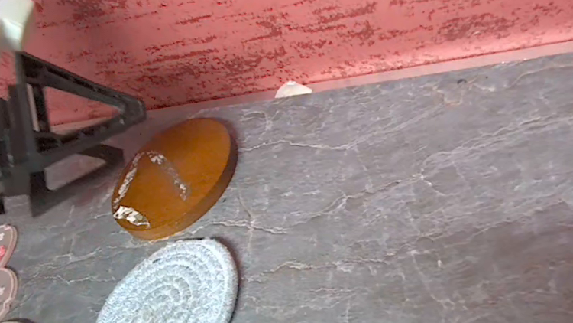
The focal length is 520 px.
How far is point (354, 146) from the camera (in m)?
0.370
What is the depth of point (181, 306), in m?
0.334
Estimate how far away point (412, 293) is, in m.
0.283
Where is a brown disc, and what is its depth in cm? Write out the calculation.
Pixel: (176, 174)
Endpoints: (123, 227), (227, 130)
Size in the image = sqrt((227 - 123)^2 + (227 - 130)^2) = 142 px
Actual size: about 10.8 cm
Depth = focal length * actual size / size in the image = 520 * 10.8 / 142 = 39.5 cm
